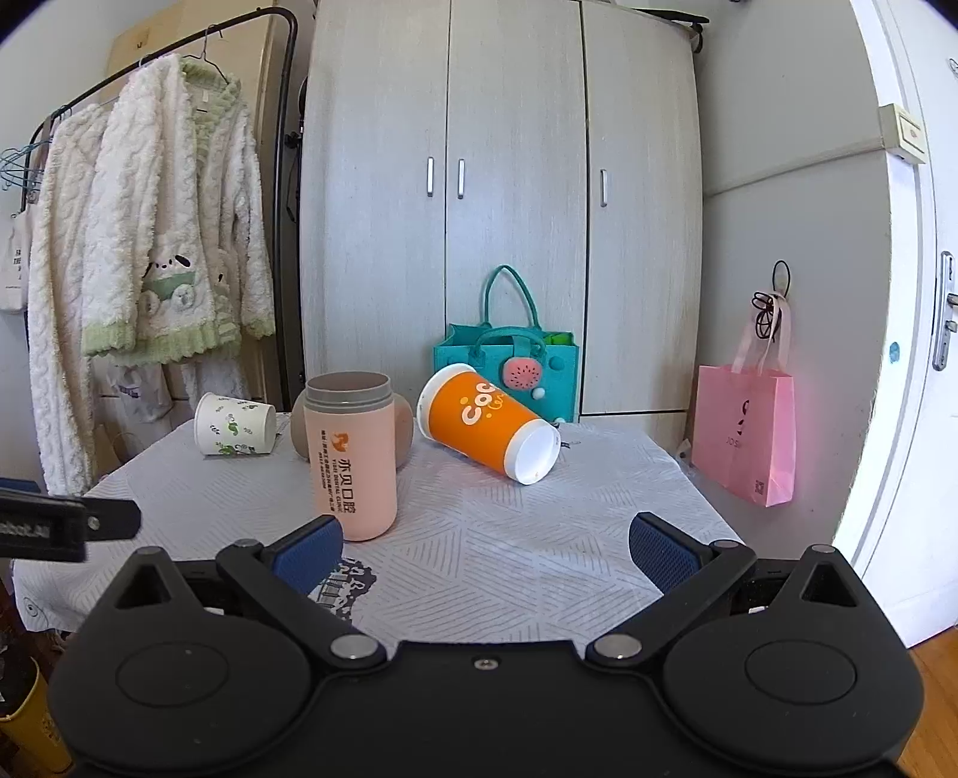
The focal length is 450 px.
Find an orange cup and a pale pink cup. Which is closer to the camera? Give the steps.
Orange cup: at (460, 412), depth ≈ 42.5 cm
Pale pink cup: at (347, 409), depth ≈ 26.7 cm
Depths: 26.7 < 42.5
Answer: pale pink cup
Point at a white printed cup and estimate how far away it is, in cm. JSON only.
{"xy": [227, 425], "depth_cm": 40.6}
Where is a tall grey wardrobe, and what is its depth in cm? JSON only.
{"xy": [473, 136], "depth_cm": 91.5}
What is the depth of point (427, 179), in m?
0.938
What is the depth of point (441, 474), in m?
0.416
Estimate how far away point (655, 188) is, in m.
1.003
